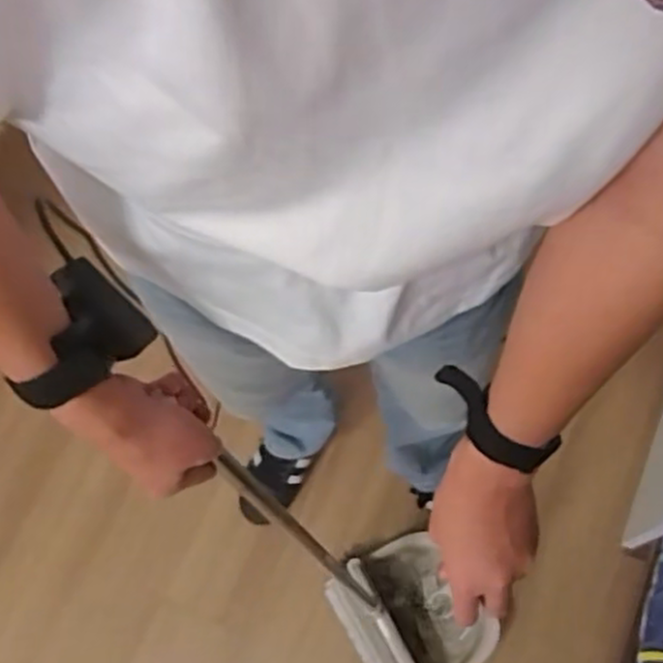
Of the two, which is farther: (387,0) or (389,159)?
(389,159)

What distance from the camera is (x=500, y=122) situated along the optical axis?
11.72 inches

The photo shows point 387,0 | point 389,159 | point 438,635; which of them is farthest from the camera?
point 438,635

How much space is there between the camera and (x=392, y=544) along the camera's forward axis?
49.61 inches

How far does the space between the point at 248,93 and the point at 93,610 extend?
1251 millimetres

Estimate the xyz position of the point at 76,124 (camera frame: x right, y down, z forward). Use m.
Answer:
(-0.117, -0.095, 0.381)

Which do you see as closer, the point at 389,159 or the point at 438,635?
the point at 389,159

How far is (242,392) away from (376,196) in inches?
22.36

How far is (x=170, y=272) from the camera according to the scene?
51.8cm

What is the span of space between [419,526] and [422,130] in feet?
3.65

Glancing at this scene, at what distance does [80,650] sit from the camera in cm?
129.3

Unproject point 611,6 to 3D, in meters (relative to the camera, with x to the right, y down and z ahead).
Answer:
(0.089, -0.101, 0.243)

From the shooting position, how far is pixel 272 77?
0.27 metres

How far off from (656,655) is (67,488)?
1.06 metres

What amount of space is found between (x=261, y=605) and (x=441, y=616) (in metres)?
0.32

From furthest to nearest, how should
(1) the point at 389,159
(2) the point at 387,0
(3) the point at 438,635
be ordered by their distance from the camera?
(3) the point at 438,635, (1) the point at 389,159, (2) the point at 387,0

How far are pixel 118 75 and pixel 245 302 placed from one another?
0.698 ft

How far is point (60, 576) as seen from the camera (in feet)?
4.45

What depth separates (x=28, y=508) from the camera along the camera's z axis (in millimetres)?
1430

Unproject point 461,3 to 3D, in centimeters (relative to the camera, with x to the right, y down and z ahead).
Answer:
(4.2, -10.1, 24.6)

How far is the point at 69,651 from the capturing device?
129.6cm

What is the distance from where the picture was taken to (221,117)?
11.57 inches
